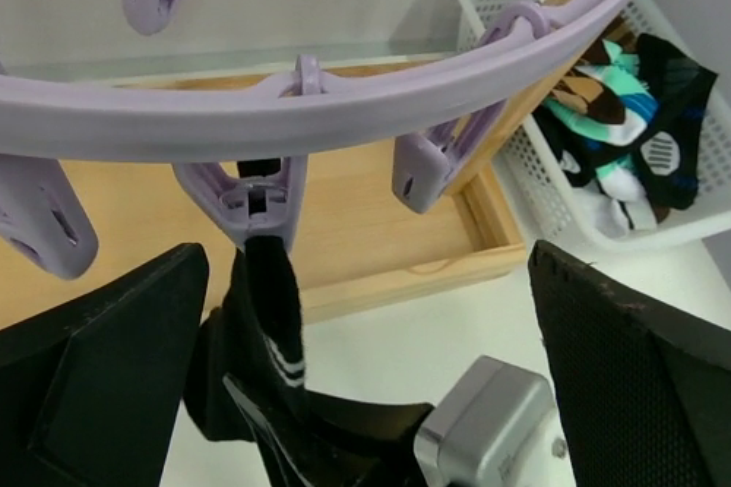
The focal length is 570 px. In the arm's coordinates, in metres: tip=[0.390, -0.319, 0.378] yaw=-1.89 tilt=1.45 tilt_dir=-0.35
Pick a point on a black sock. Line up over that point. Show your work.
Black sock: at (274, 300)
Where the gripper would land: (245, 448)
Gap right in the picture ~ -0.021 m (measured in the arm's xy plane; from this camera angle, the point appears right of the landing spot)
Gap up in the picture ~ -0.008 m (measured in the arm's xy plane; from this camera angle, the point appears above the landing spot)
Picture right, in the arm's axes = (cos(yaw), sin(yaw)) = (cos(-1.89), sin(-1.89)) = (-0.314, -0.949)
Picture up, in the arm's axes = (-sin(yaw), cos(yaw)) = (0.949, -0.314)
Move = gap right * picture right + gap up * picture up = -0.021 * (-0.314, -0.949) + (-0.008) * (0.949, -0.314) = (-0.001, 0.022) m
New position = tip + move = (0.390, -0.319) + (-0.001, 0.022) = (0.389, -0.297) m
Length of the move = sqrt((-0.001)**2 + 0.022**2) = 0.022 m
Lined up to begin with (within 0.02 m)? 0.022 >= 0.02, so no
